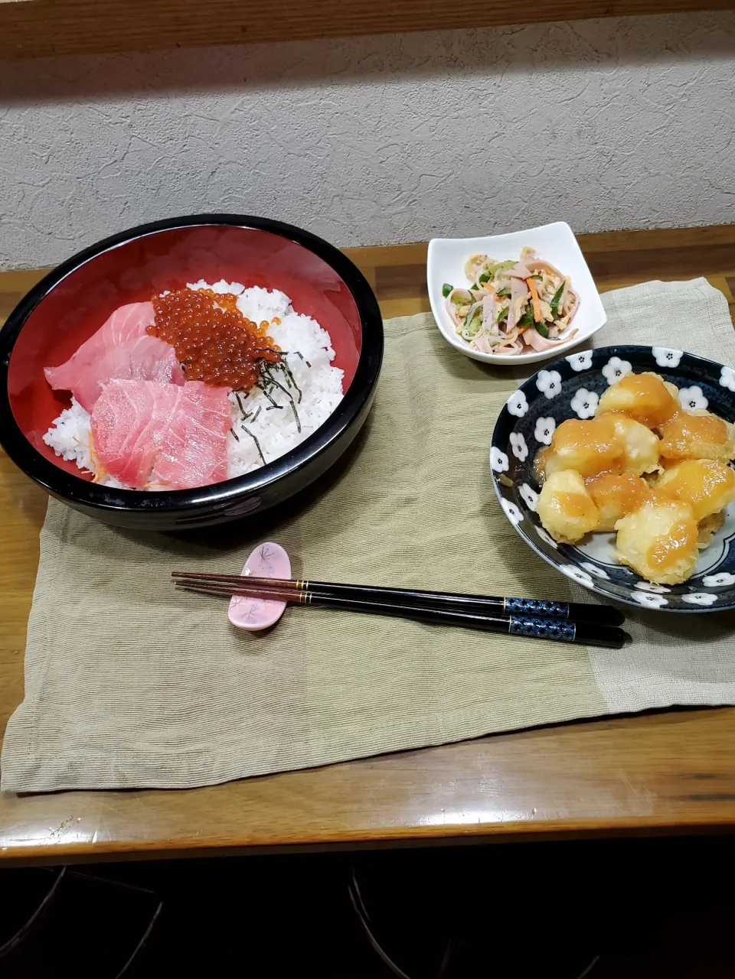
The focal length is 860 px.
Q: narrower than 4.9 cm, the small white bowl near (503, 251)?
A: no
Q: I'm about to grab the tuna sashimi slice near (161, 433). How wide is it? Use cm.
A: Around 7.1 cm, I'd say.
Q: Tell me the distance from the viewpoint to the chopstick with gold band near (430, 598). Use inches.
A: The chopstick with gold band near (430, 598) sits about 16.4 in away.
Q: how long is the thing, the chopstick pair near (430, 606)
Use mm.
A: 222 mm.
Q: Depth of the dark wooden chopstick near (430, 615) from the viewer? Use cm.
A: 41.5 cm from the camera.
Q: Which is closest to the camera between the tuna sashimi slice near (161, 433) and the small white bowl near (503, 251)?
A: The tuna sashimi slice, it seems.
